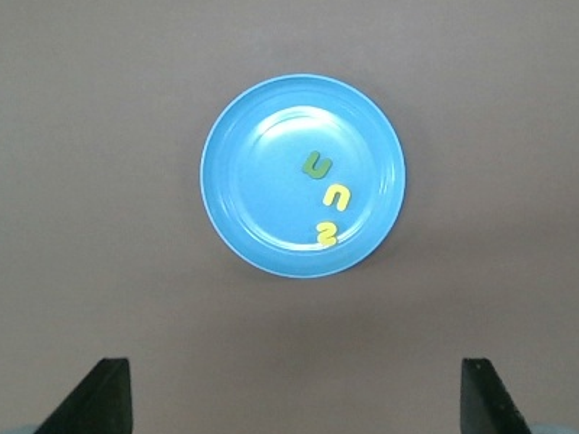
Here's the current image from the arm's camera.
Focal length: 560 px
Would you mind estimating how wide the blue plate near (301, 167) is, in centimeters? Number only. 19.8
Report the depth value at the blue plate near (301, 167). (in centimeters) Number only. 56.0
